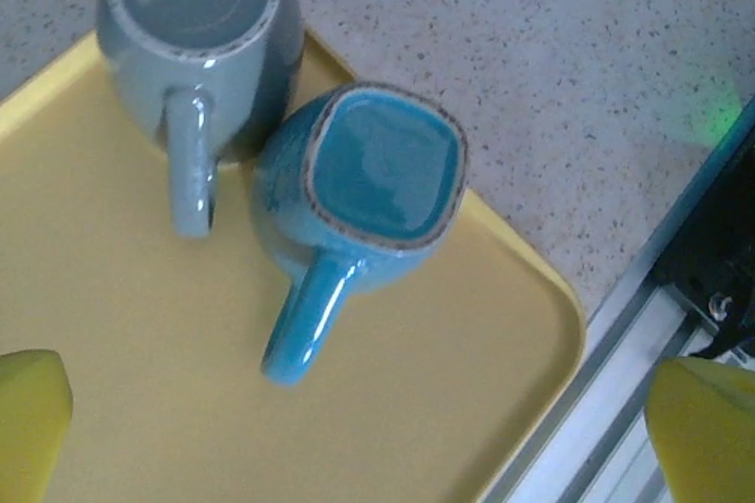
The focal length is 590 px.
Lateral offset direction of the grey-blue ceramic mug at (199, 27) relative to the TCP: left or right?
That's left.
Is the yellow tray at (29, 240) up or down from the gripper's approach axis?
To aim directly at the yellow tray at (29, 240), the end effector must shift, in its own frame, down.
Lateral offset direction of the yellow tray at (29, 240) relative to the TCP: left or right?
That's left.
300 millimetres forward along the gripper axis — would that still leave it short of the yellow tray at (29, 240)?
Nope
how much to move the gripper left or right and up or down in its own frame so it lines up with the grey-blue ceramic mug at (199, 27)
Shift 4.8 centimetres to the left and 3.2 centimetres up.
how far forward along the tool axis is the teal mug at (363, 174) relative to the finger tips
Approx. 8.9 centimetres.
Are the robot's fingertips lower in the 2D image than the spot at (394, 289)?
Yep.
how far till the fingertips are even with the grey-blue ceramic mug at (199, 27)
Looks like 11.0 centimetres.
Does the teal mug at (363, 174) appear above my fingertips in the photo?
Yep.
